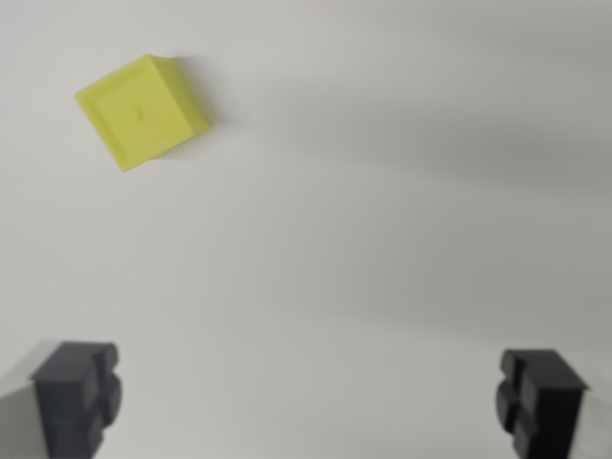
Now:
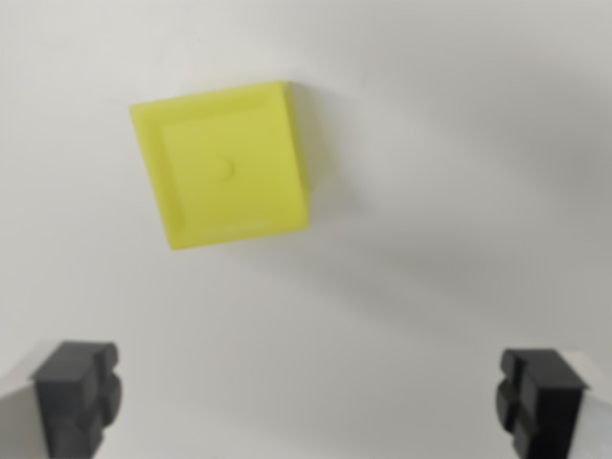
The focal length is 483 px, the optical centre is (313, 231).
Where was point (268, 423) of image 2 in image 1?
[237, 289]
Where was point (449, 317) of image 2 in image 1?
[328, 182]
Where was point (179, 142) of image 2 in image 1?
[107, 106]
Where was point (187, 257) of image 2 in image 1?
[149, 190]
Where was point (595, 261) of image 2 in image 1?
[408, 116]
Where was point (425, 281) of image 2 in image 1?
[303, 162]
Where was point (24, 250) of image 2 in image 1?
[50, 214]
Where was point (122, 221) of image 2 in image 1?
[103, 178]
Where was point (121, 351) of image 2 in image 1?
[129, 265]
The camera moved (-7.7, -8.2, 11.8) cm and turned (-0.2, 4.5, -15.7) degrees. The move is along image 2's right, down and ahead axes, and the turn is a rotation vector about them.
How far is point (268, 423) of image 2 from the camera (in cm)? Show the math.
In image 1: (237, 289)
Lens distortion: small
Without the rotation = (237, 289) rotated by (0.2, -4.5, 15.7) degrees = (185, 260)
Shift in y = 260 - 423 = -163 px
Pixels from centre = 260 - 231 = 29 px
Depth = (focal length * move down - pixels from centre * move ahead) / shift = (483 * (-8.2) - 29 * 11.8) / (-163) = (-3960.6 - 342.2) / (-163) = -4302.8 / (-163) = 26.4 cm
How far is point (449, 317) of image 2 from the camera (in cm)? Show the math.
In image 1: (328, 182)
Lens distortion: small
Without the rotation = (328, 182) rotated by (0.2, -4.5, 15.7) degrees = (303, 181)
Shift in x = 303 - 449 = -146 px
Pixels from centre = 303 - 313 = -10 px
Depth = (focal length * move right - pixels from centre * move ahead) / shift = (483 * (-7.7) - (-10) * 11.8) / (-146) = (-3719.1 - (-118)) / (-146) = -3601.1 / (-146) = 24.7 cm
